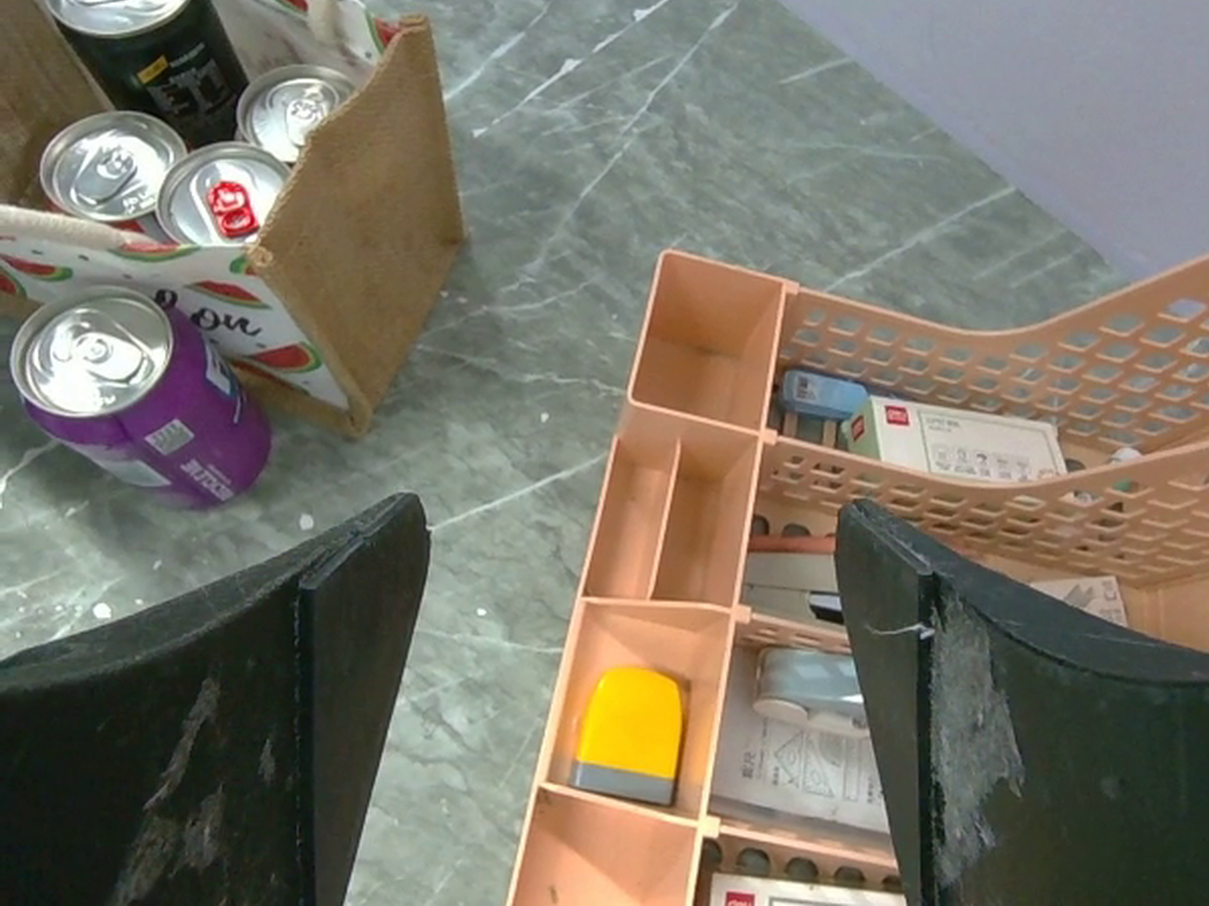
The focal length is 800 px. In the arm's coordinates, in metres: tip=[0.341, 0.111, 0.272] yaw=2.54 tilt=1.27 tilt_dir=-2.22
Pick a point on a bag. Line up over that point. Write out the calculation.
Bag: at (315, 309)
Going straight down, the gripper lands at: (572, 639)
Error right in the picture ≈ -0.114 m
Error up in the picture ≈ 0.120 m
Picture right, in the arm's axes = (cos(yaw), sin(yaw)) = (cos(2.54), sin(2.54)) = (-0.824, 0.566)
Picture up, in the arm's axes = (-sin(yaw), cos(yaw)) = (-0.566, -0.824)
Move = error right × picture right + error up × picture up = -0.114 × (-0.824, 0.566) + 0.120 × (-0.566, -0.824) = (0.026, -0.163) m
Goal = tip + move = (0.341, 0.111) + (0.026, -0.163) = (0.367, -0.052) m
Length of the move = √(0.026² + (-0.163)²) = 0.165 m
Already lined up (within 0.02 m)? 0.165 ≥ 0.02, so no
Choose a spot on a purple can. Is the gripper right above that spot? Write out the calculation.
Purple can: at (118, 376)
Going straight down, the gripper lands at: (572, 639)
Error right in the picture ≈ -0.176 m
Error up in the picture ≈ 0.081 m
Picture right, in the arm's axes = (cos(yaw), sin(yaw)) = (cos(2.54), sin(2.54)) = (-0.824, 0.566)
Picture up, in the arm's axes = (-sin(yaw), cos(yaw)) = (-0.566, -0.824)
Move = error right × picture right + error up × picture up = -0.176 × (-0.824, 0.566) + 0.081 × (-0.566, -0.824) = (0.099, -0.166) m
Goal = tip + move = (0.341, 0.111) + (0.099, -0.166) = (0.440, -0.055) m
Length of the move = √(0.099² + (-0.166)²) = 0.193 m
Lined up (within 0.02 m)? 0.193 ≥ 0.02, so no
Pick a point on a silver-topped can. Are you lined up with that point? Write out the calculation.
Silver-topped can: at (285, 103)
Going straight down, the gripper lands at: (572, 639)
Error right in the picture ≈ -0.140 m
Error up in the picture ≈ 0.214 m
Picture right, in the arm's axes = (cos(yaw), sin(yaw)) = (cos(2.54), sin(2.54)) = (-0.824, 0.566)
Picture up, in the arm's axes = (-sin(yaw), cos(yaw)) = (-0.566, -0.824)
Move = error right × picture right + error up × picture up = -0.140 × (-0.824, 0.566) + 0.214 × (-0.566, -0.824) = (-0.006, -0.256) m
Goal = tip + move = (0.341, 0.111) + (-0.006, -0.256) = (0.335, -0.145) m
Length of the move = √((-0.006)² + (-0.256)²) = 0.256 m
Lined up (within 0.02 m)? 0.256 ≥ 0.02, so no
